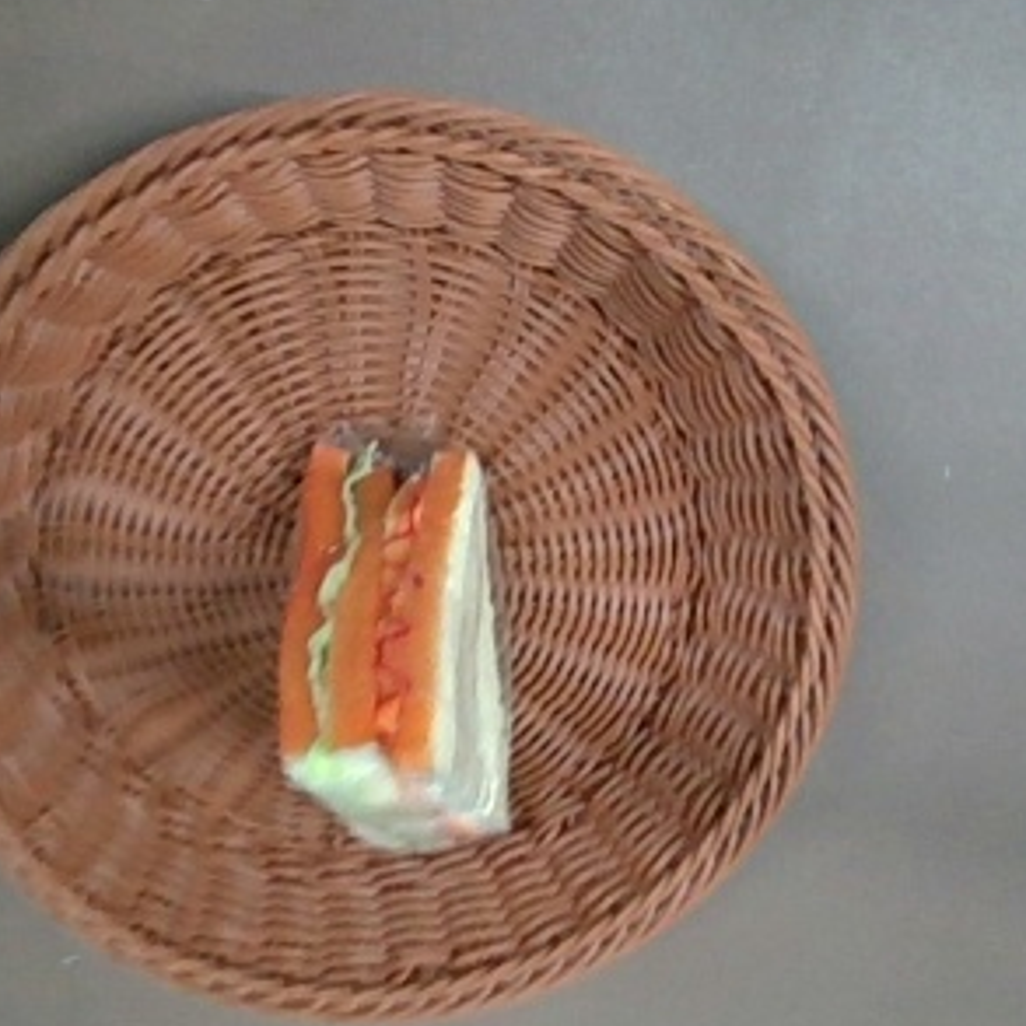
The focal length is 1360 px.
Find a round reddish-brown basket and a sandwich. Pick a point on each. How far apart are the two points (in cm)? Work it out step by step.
Round reddish-brown basket: at (302, 264), depth ≈ 40.8 cm
Sandwich: at (397, 709), depth ≈ 34.3 cm
Difference in the image plane ≈ 13.0 cm
Depth difference = 40.8 − 34.3 = 6.5 cm
Total distance = √(difference in the image plane² + depth difference²) = √(13.0² + 6.5²) = 14.5 cm
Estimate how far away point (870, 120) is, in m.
0.422
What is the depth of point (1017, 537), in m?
0.467
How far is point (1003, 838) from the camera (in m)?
0.504
